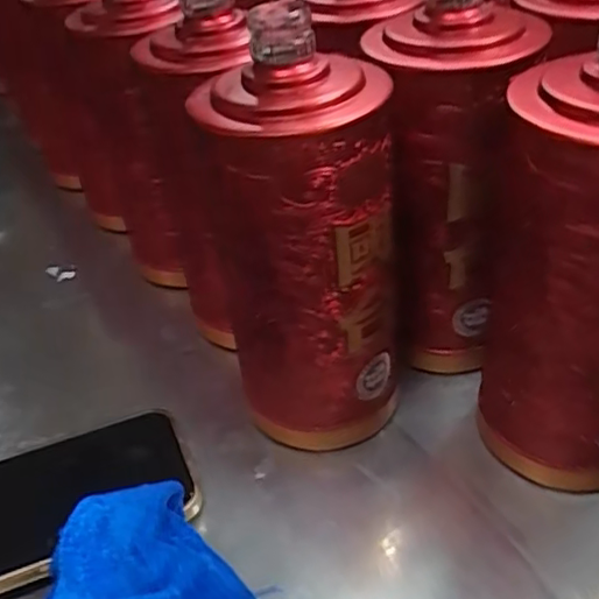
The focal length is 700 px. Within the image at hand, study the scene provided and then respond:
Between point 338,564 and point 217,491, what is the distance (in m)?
0.074

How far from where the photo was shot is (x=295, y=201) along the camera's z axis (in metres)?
0.277

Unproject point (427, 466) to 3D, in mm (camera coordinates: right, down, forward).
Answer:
(64, 84, 348)

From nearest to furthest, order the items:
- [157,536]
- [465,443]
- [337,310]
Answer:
[157,536] < [337,310] < [465,443]

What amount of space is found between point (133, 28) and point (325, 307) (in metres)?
0.218

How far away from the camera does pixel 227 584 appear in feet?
0.912

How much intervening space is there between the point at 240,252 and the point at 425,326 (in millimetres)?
125

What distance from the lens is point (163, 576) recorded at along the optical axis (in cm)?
26.6

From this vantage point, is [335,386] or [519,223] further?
[335,386]

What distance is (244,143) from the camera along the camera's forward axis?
0.897 ft

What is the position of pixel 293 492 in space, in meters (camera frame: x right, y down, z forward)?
(-0.003, 0.096, 0.342)

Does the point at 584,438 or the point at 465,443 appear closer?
the point at 584,438

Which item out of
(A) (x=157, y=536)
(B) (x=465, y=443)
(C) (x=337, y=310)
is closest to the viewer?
(A) (x=157, y=536)

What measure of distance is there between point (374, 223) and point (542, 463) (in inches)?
5.35

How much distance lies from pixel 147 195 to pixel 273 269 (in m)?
0.198

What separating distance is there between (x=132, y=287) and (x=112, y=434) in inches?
6.46

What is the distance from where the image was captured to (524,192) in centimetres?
28.5

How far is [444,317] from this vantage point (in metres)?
0.380

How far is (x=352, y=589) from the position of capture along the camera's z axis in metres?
0.297

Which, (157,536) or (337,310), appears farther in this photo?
(337,310)

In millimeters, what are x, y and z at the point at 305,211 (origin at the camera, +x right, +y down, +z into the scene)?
(3, -35, 278)

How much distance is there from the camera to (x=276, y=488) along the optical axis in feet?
1.137

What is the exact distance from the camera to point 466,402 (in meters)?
0.380
